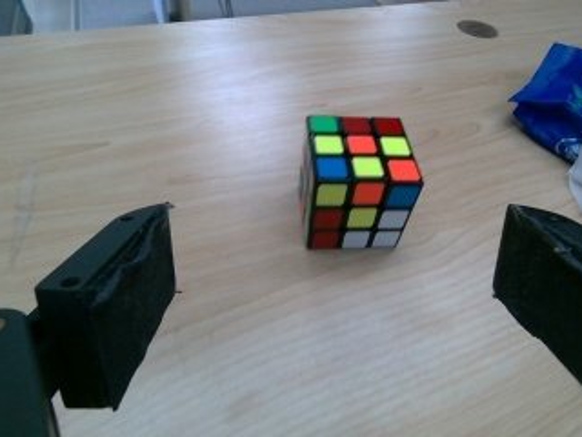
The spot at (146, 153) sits 11.1 inches from the camera.
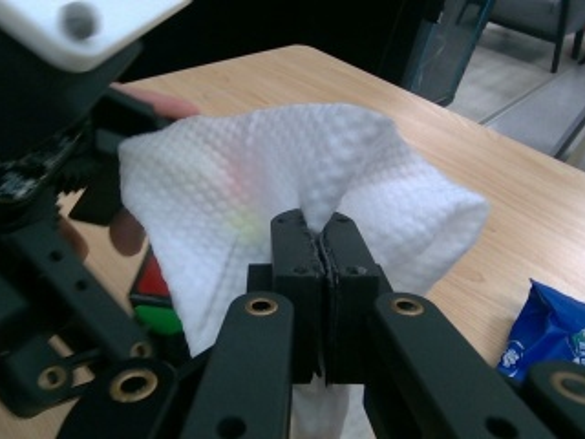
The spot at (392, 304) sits 3.4 inches from the camera.
